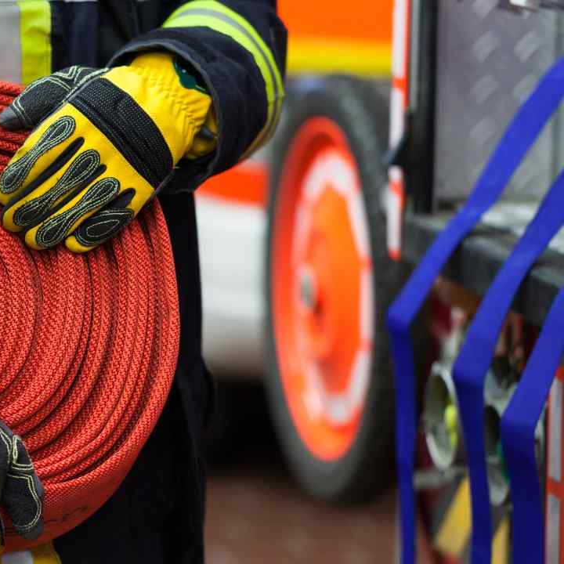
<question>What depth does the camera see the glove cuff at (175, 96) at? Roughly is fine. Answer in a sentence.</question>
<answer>I'd say 1.9 meters.</answer>
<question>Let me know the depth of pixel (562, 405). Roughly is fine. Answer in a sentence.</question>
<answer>It's about 2.1 meters away.</answer>
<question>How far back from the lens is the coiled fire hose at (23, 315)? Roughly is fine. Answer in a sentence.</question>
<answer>The depth is 1.9 meters.</answer>
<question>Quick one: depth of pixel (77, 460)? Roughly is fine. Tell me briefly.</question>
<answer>1.9 meters from the camera.</answer>
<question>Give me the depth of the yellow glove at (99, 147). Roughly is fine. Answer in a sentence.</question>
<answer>It's about 1.9 meters away.</answer>
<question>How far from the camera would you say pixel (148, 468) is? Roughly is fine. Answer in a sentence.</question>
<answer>It's about 2.0 meters away.</answer>
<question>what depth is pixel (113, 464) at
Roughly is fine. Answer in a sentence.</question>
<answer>The depth is 1.9 meters.</answer>
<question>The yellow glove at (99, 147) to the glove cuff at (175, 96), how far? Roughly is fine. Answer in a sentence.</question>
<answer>I get 0.1 meters.</answer>
